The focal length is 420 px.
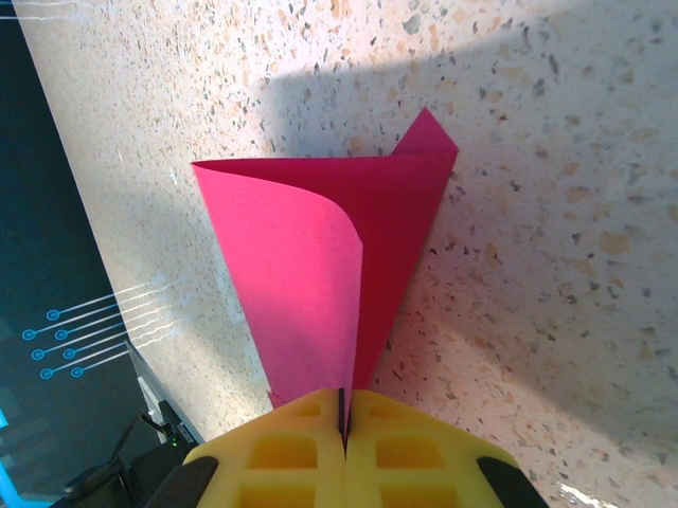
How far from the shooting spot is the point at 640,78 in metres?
0.061

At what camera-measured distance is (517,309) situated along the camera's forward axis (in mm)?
90

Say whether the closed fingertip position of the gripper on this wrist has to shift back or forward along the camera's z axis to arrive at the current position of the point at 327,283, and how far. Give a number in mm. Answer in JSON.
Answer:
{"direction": "forward", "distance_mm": 26}

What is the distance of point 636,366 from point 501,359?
28 mm

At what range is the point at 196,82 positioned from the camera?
178 millimetres

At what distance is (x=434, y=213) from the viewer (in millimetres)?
98

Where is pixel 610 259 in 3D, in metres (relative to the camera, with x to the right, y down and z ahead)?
(0.047, 0.000, 0.072)

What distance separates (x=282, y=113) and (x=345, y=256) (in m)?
0.057

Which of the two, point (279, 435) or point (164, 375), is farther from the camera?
point (164, 375)

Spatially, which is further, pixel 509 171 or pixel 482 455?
pixel 509 171

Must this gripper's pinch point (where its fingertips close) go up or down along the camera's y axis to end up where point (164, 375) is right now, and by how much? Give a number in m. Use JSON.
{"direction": "down", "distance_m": 0.110}

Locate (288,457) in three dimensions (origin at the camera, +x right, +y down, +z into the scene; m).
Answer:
(-0.009, 0.034, 0.070)

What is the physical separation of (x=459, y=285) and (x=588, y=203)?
36 mm

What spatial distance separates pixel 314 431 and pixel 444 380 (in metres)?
0.057

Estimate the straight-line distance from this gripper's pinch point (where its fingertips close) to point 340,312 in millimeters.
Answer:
33

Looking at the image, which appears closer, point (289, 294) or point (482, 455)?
point (482, 455)

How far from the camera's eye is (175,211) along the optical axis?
26.0 centimetres

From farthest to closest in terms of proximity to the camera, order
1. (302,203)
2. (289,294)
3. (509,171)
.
(289,294), (302,203), (509,171)

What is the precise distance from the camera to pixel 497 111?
0.079 m

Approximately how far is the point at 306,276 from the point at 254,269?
0.072ft

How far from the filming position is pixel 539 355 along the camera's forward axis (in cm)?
8.9

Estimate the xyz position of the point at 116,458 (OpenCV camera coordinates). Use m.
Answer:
(-0.249, 0.223, 0.455)

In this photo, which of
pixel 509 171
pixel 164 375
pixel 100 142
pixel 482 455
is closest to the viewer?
pixel 482 455

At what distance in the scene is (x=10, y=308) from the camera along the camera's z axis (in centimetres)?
63.2

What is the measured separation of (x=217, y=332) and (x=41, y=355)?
1.886 feet

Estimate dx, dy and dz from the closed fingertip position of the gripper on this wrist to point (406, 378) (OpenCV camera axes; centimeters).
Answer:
(1.9, 0.3, 3.6)

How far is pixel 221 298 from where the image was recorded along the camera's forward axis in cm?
24.4
